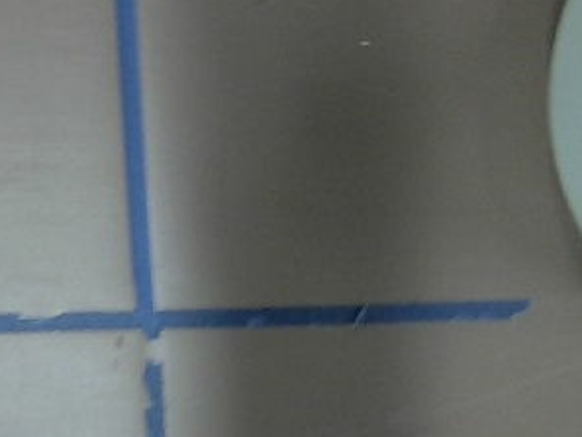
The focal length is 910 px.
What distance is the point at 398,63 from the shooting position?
45.7 cm

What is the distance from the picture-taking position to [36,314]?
0.457 meters

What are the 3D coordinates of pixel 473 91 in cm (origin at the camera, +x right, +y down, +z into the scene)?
(8.9, -6.3, 46.3)

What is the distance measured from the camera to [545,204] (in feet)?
1.553

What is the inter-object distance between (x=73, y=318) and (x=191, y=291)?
0.206 ft

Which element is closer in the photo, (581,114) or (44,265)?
(581,114)

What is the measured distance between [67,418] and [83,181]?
126mm

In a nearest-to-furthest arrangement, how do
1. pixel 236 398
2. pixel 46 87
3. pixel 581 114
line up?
pixel 581 114, pixel 46 87, pixel 236 398

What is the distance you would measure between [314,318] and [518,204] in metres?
0.117

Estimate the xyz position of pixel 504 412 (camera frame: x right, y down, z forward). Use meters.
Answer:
(0.110, 0.101, 0.491)

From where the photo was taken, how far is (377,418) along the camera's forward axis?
0.485 m

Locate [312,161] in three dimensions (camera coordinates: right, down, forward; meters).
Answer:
(0.010, -0.029, 0.461)

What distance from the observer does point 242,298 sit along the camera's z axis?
0.465 metres

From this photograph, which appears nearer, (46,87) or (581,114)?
(581,114)

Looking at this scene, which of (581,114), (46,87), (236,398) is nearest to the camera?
(581,114)

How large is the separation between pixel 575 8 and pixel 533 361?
183 millimetres

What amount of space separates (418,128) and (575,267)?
0.106 m

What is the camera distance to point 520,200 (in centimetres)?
47.3

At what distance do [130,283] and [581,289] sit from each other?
0.749 feet

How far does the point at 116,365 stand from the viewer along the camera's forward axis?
46.3 cm

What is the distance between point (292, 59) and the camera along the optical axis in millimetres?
452

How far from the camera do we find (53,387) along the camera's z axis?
18.30 inches

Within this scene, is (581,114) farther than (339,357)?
No
